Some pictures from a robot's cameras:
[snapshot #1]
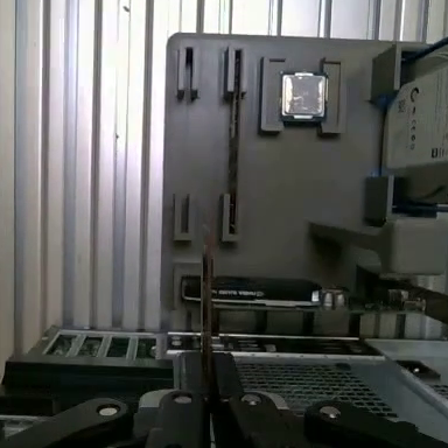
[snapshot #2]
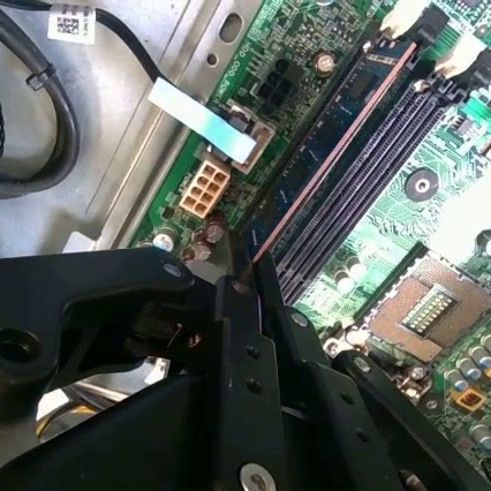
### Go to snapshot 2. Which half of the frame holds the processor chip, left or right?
right

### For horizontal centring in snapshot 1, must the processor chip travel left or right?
left

